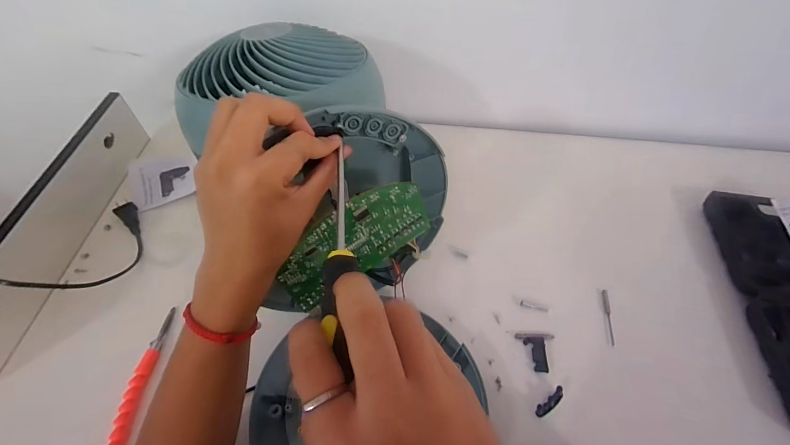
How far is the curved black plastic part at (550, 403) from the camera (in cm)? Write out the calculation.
Endpoints: (536, 415), (563, 389)
Actual span ~ 4.3 cm
Span in pixels = sqrt((563 - 536)**2 + (415 - 389)**2) = 37 px
Focal length ~ 370 px
Depth = focal length * actual span / span in pixels = 370 * 4.3 / 37 = 43.0 cm
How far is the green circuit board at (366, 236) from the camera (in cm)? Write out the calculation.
Endpoints: (283, 286), (420, 195)
Actual span ~ 14.8 cm
Span in pixels = sqrt((420 - 283)**2 + (286 - 195)**2) = 164 px
Depth = focal length * actual span / span in pixels = 370 * 14.8 / 164 = 33.4 cm
